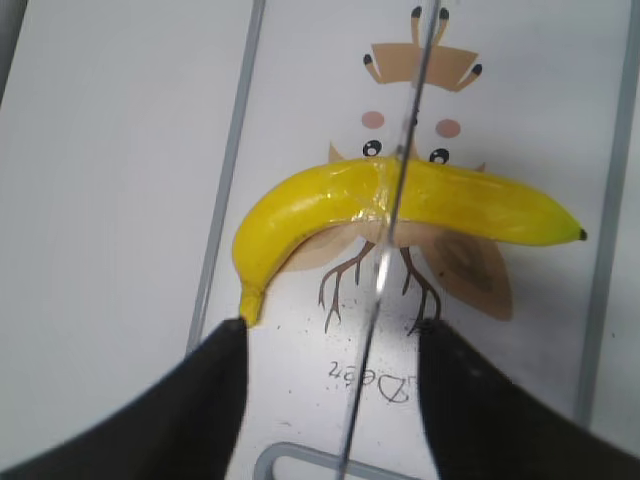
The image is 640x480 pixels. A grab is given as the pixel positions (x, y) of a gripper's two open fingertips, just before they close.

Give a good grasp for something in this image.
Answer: [[329, 153], [356, 248]]

